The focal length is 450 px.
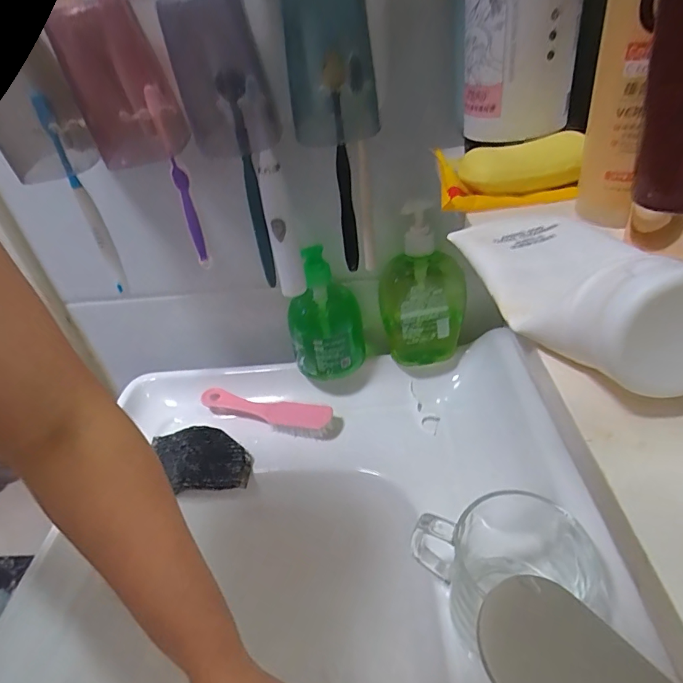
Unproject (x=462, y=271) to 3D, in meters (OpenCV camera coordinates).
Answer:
(0.129, -0.075, 0.477)

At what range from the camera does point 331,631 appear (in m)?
0.430

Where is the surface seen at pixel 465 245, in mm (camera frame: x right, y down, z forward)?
(61, -48, 220)

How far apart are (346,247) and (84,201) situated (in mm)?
241

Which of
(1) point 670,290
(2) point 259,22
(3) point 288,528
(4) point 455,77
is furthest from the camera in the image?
(3) point 288,528

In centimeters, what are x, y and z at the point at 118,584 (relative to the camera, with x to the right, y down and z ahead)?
(-14.6, 15.8, 29.2)

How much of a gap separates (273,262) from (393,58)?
0.203 meters

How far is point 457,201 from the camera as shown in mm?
260

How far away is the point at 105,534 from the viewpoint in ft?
0.940

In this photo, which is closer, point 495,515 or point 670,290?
point 670,290

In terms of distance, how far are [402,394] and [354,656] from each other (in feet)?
0.858

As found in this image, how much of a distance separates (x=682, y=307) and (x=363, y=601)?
1.383 feet

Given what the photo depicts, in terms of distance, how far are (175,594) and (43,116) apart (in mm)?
372

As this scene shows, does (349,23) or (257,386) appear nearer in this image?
(349,23)

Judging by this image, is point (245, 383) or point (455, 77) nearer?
point (455, 77)

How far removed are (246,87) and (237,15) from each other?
0.045 meters

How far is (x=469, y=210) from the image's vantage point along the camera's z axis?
264 millimetres

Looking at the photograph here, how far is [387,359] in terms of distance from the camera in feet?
1.798

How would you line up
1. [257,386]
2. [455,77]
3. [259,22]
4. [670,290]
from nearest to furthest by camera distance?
1. [670,290]
2. [259,22]
3. [455,77]
4. [257,386]

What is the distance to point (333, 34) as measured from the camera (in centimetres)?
31.5

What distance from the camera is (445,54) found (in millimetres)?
373

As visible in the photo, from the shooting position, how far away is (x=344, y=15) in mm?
301

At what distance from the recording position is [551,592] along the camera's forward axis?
0.547 ft
